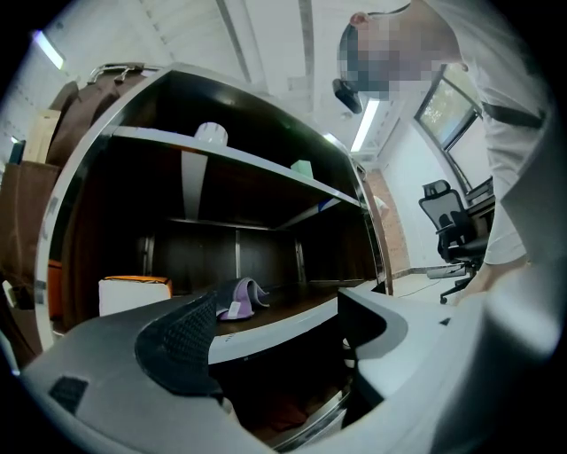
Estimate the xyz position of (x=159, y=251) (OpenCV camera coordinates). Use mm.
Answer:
(-499, 106, 419)

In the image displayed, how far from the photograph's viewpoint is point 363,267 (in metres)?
0.481

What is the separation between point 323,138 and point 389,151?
3.231 meters

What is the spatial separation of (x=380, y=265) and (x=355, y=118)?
289.1 cm

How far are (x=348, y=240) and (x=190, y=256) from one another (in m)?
0.683

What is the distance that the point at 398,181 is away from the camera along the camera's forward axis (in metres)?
2.322

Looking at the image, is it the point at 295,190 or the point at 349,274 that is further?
the point at 349,274

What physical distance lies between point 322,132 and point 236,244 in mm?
626

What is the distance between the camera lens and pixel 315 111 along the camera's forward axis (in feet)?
5.645

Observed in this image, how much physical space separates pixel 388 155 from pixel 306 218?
333.5 cm

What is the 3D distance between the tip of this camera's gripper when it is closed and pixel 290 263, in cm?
65.7

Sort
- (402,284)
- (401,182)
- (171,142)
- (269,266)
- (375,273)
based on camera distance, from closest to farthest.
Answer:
1. (171,142)
2. (375,273)
3. (269,266)
4. (402,284)
5. (401,182)

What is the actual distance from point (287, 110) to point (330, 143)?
23.4 cm

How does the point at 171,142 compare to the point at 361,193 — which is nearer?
the point at 171,142

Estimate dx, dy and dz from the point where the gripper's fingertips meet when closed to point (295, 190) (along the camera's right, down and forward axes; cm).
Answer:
(2.7, -15.2, 25.8)

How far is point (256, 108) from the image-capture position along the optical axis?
1.135ft

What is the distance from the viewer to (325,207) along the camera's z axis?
1.616 ft

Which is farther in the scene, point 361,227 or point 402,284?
point 402,284

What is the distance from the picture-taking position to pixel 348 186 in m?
0.565

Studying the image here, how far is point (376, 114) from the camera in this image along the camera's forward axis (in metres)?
1.890

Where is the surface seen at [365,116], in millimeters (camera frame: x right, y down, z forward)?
(1308, -1723, 1567)

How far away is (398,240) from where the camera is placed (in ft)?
7.673

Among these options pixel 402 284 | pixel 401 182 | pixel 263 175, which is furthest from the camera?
pixel 401 182

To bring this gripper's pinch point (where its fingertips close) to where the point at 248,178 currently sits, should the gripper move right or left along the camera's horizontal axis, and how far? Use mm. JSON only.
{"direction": "left", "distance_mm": 89}

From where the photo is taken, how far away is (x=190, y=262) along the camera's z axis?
483mm

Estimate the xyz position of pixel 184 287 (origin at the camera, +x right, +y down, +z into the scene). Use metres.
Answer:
(-0.402, 0.257, 0.445)

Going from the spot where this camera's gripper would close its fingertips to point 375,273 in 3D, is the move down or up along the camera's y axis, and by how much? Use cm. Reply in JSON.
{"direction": "down", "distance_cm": 13.4}
